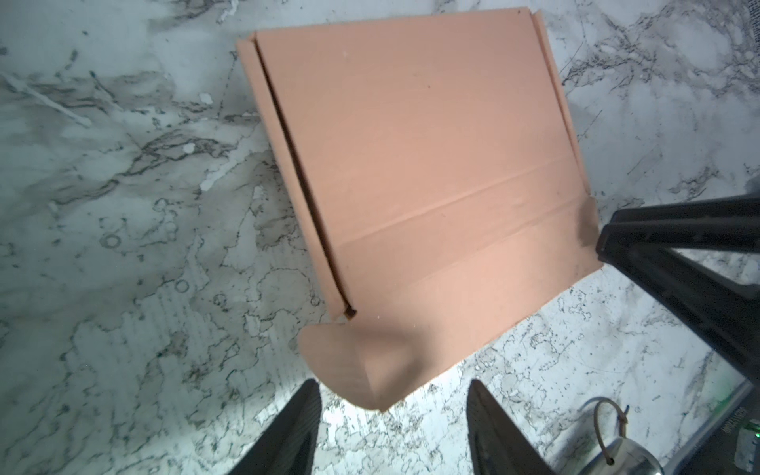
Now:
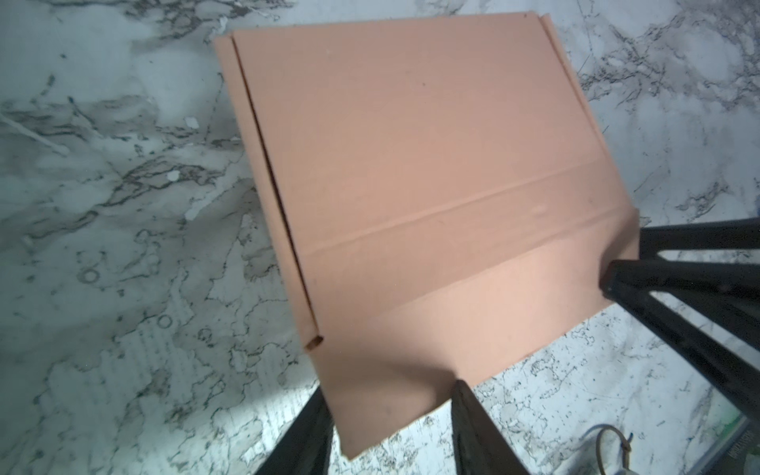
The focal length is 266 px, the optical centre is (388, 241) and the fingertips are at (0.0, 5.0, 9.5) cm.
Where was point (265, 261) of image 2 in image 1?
[276, 231]
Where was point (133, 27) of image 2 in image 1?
[150, 7]
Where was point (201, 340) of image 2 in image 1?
[216, 305]
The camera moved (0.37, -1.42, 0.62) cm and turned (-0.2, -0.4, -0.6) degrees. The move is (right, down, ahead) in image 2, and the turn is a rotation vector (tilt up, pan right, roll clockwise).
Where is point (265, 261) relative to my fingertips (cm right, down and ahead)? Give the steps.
Match in image 1: (276, 231)
Lens distortion: small
With the camera's turn undone = (276, 231) rotated by (0.2, 0.4, 0.6) degrees = (278, 229)
Shift in y = 229 - 261 = -32 px
Pixels from centre = 229 - 241 = -12 px
Depth = (focal length * move down - pixels from centre * move ahead) / shift = (266 * (-1.42) - (-12) * 0.62) / (-32) = (-377.72 - (-7.44)) / (-32) = -370.28 / (-32) = 11.6 cm
Right of the camera = (x - centre x) * depth / focal length = (265 - 388) * 11.6 / 266 = -5.4 cm
Down from the camera = (y - centre y) * depth / focal length = (261 - 241) * 11.6 / 266 = 0.9 cm
Offset = (right, down, depth) - fingertips = (-5.4, 0.9, 11.6) - (0.0, 5.0, 9.5) = (-5.4, -4.1, 2.1) cm
If I closed now, would that point be between the fingertips? no
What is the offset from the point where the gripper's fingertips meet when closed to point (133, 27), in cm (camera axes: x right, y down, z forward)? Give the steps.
Match in image 1: (150, 7)
Lens distortion: small, but non-square pixels can throw off triangulation
Depth by eye ≈ 11.1 cm
Right of the camera ≈ -10.7 cm
Down from the camera ≈ -8.4 cm
Offset = (right, down, depth) - fingertips = (-10.7, -8.4, 11.1) - (0.0, 5.0, 9.5) = (-10.7, -13.4, 1.6) cm
If I closed now, would that point be between the fingertips? no
